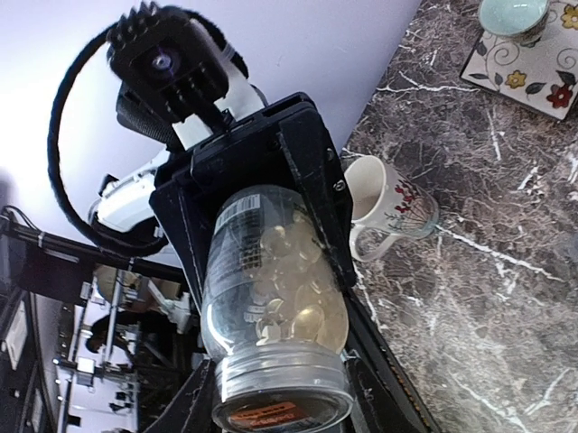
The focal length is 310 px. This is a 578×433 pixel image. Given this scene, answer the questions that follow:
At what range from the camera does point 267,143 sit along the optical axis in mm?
151

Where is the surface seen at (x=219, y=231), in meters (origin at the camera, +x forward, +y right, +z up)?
(0.124, -0.025, -0.006)

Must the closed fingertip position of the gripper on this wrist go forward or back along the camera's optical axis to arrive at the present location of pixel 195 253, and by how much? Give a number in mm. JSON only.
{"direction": "forward", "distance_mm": 36}

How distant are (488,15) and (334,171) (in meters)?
0.422

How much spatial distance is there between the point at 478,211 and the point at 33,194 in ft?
2.916

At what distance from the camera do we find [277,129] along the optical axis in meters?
0.145

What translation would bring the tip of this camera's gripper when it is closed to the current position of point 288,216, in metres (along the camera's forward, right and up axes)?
(0.028, 0.003, 0.052)

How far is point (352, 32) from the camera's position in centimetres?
58.9

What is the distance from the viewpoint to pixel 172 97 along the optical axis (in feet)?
0.392

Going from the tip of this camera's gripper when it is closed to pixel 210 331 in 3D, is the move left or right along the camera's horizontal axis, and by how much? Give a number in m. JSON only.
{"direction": "left", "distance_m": 0.022}

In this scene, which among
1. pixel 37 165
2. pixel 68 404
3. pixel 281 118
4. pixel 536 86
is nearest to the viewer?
pixel 281 118

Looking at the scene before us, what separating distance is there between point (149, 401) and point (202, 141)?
3.601 m

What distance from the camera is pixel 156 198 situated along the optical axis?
14.8cm

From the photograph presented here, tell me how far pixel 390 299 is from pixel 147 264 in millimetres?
600

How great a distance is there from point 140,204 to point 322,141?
0.946 ft

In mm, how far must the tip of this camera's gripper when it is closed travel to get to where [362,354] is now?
439

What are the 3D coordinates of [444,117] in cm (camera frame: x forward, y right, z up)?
(45.0, 27.5, 16.6)

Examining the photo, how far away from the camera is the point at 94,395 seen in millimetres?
2604

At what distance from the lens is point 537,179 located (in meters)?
0.292

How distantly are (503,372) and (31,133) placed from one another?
92.0 centimetres

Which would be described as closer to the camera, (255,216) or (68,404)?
(255,216)

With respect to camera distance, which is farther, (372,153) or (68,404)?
(68,404)

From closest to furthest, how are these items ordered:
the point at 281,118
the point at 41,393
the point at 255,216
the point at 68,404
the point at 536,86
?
the point at 255,216
the point at 281,118
the point at 536,86
the point at 68,404
the point at 41,393

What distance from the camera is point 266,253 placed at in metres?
0.103

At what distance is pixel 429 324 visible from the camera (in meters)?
0.384

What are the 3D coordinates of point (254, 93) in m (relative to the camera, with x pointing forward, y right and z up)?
(0.162, -0.014, 0.068)

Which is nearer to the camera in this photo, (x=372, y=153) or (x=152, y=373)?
(x=372, y=153)
